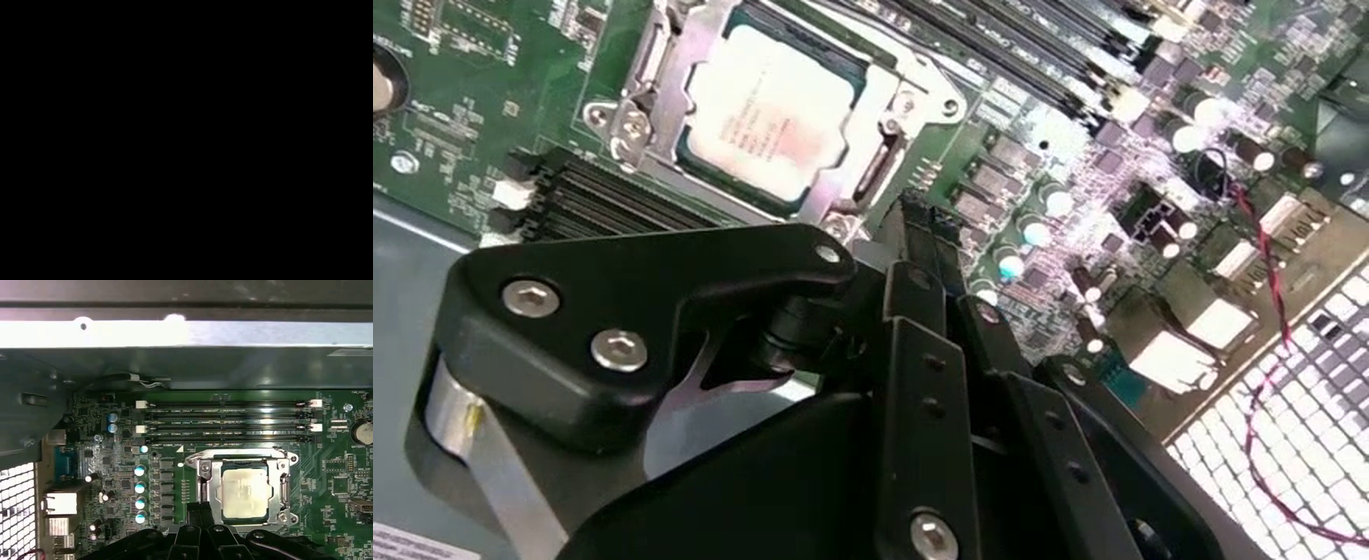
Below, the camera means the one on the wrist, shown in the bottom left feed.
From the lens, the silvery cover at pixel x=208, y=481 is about 8.0 inches away.
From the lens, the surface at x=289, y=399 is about 8.2 inches away.
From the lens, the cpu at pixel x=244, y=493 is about 7.9 inches away.
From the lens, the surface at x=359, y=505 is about 8.0 inches away.
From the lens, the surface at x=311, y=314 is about 2.3 inches away.
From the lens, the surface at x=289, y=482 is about 8.1 inches away.
